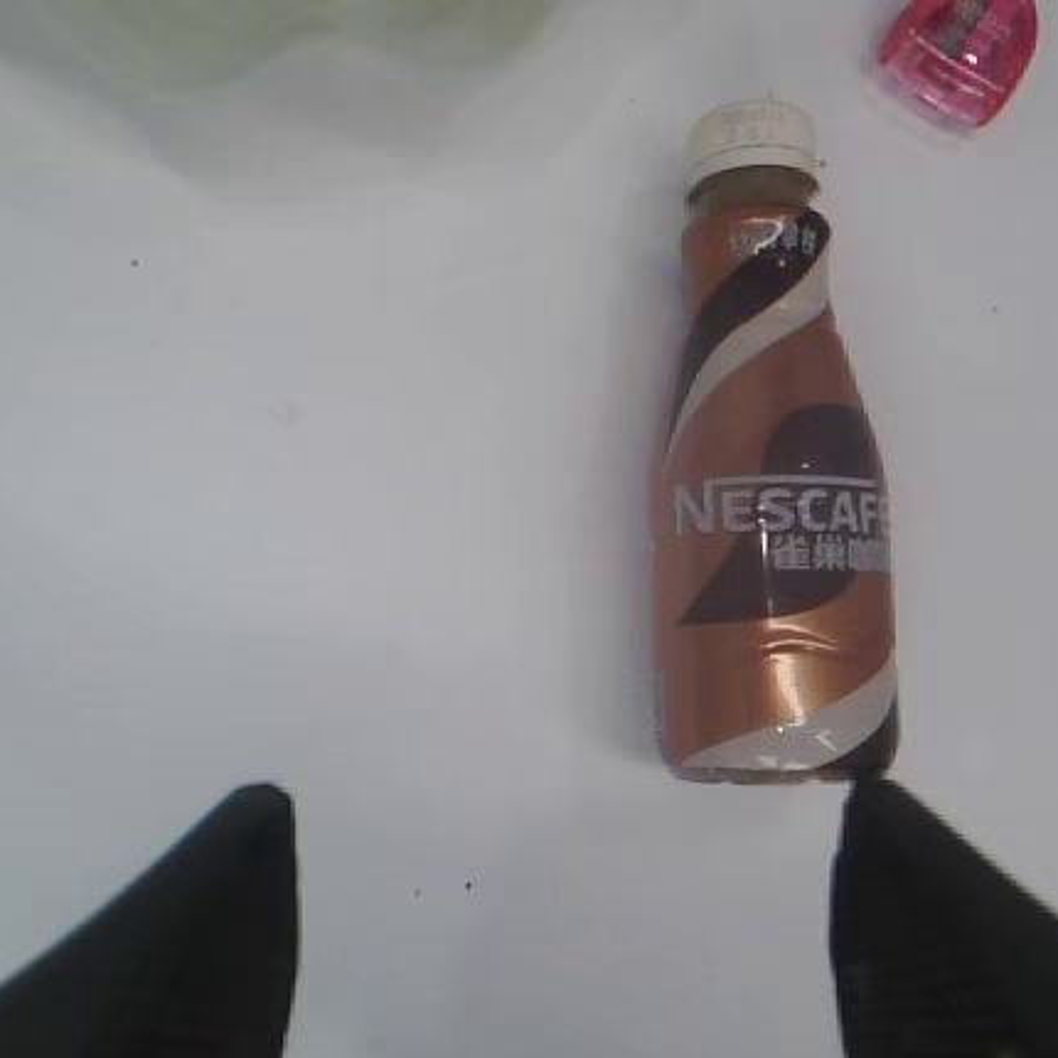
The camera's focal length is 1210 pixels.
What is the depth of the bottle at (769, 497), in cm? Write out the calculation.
Physical span ≈ 16.2 cm
Edges: (754, 102), (780, 781)
Span in pixels = √((780 - 754)² + (781 - 102)²) = 679 px
Depth = focal length × physical span / span in pixels = 1210 × 16.2 / 679 = 28.9 cm
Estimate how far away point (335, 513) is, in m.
0.311
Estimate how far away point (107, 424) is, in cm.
30.4
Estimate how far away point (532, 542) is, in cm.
31.8
